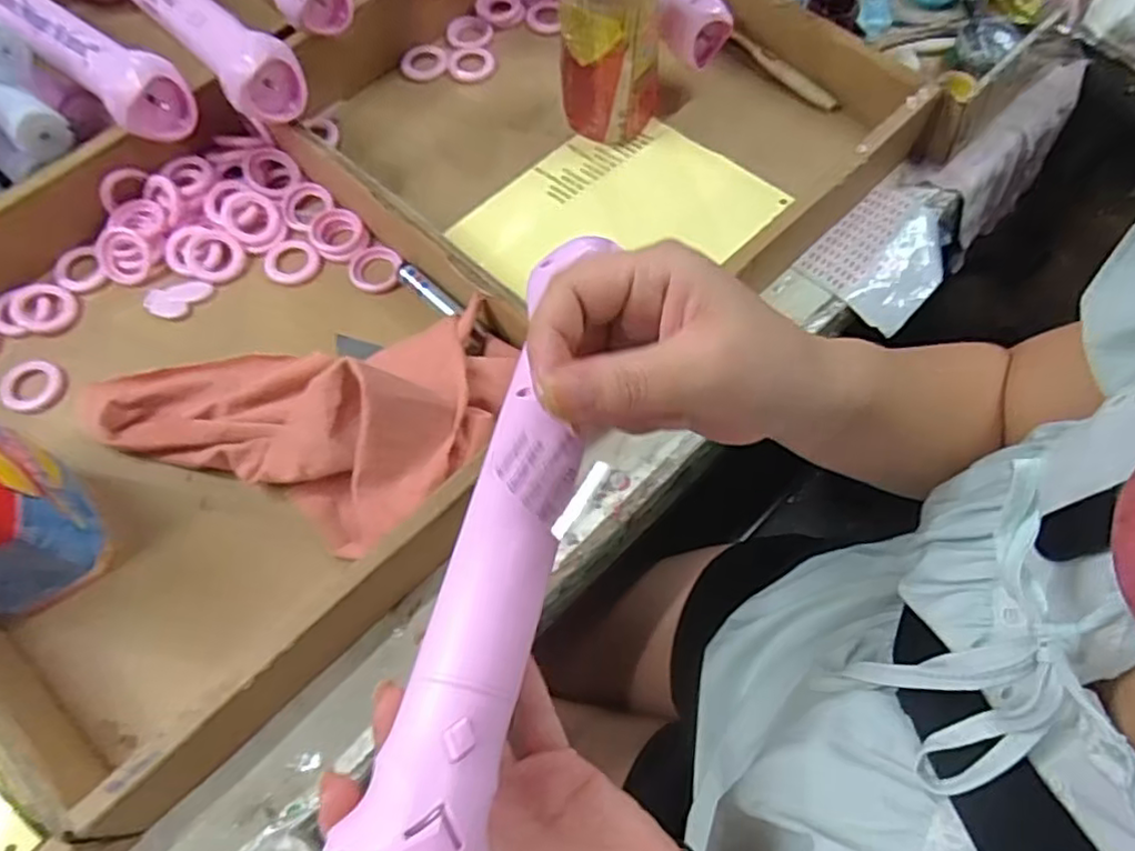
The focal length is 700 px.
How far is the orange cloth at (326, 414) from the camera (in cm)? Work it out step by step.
Endpoints: (101, 440), (513, 348)
True span ≈ 25.9 cm
Span in pixels = √((513 - 101)² + (440 - 348)²) = 422 px
Distance from the camera = focal length · true span / span in pixels = 700 · 25.9 / 422 = 43.0 cm
